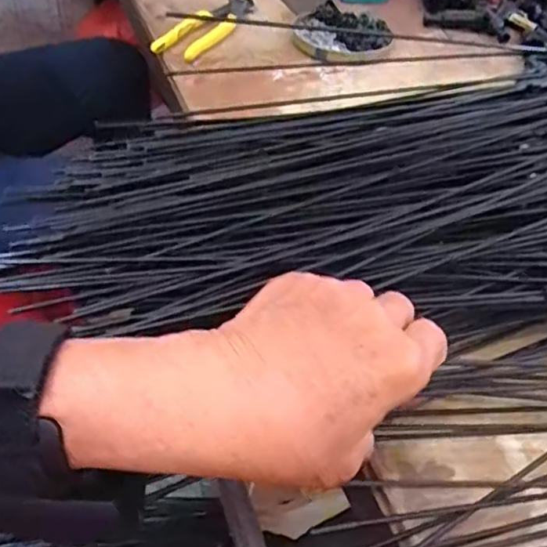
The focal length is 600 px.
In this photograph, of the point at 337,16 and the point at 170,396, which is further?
the point at 337,16

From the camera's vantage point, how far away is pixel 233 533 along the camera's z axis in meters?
0.908

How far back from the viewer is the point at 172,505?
1009 mm

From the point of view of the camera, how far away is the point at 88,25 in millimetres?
1064

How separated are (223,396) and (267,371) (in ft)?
0.063

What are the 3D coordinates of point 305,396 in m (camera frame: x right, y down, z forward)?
(0.011, 0.043, 0.207)

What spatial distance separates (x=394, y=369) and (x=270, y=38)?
512 mm

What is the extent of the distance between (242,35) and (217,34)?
3.1 cm

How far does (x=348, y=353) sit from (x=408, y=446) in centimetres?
10.4

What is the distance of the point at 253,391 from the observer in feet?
0.664

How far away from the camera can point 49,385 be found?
0.637ft

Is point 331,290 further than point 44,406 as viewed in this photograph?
Yes

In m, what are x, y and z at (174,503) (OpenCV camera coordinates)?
(-0.168, 0.391, 1.014)

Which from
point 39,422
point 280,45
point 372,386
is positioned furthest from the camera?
point 280,45

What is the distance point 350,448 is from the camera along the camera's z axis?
224 mm

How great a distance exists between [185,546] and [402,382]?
2.610 ft

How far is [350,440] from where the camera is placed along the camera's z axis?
0.221 m

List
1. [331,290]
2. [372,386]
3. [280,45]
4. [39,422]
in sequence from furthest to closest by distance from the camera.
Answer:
1. [280,45]
2. [331,290]
3. [372,386]
4. [39,422]

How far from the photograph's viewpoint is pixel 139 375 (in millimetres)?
205

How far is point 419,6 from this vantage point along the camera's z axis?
73.6cm

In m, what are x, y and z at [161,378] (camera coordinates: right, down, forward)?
(-0.038, 0.036, 0.204)

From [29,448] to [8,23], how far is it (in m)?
1.276

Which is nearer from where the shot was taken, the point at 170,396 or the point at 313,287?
the point at 170,396
